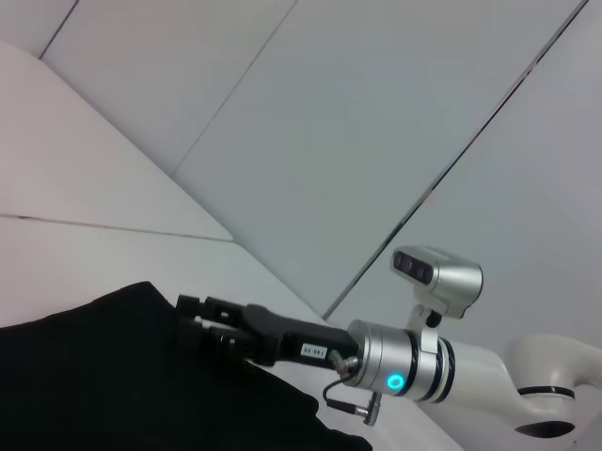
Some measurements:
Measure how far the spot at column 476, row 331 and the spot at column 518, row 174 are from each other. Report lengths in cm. Looks like 23.8 centimetres.
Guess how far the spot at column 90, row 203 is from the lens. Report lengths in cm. 67.6 centimetres, roughly.
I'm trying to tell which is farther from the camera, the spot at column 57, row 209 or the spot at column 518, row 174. The spot at column 518, row 174 lies farther out.
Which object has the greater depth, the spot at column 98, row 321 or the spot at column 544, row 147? The spot at column 544, row 147, by depth.
